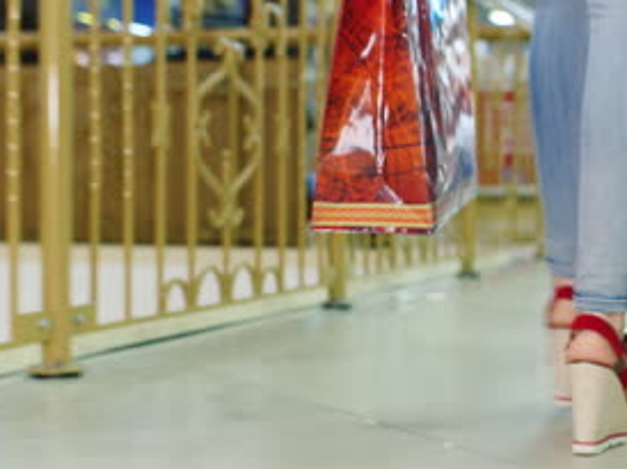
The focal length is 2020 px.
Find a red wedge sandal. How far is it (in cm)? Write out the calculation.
Location: (605, 394)
Edges: (600, 316), (602, 451)
Size in pixels = √((602 - 600)² + (451 - 316)²) = 135 px
True size ≈ 17.0 cm
Distance = focal length · true size / size in pixels = 2020 · 17.0 / 135 = 254.4 cm
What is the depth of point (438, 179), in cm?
257.5
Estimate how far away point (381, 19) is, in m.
2.543
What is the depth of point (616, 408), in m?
2.571
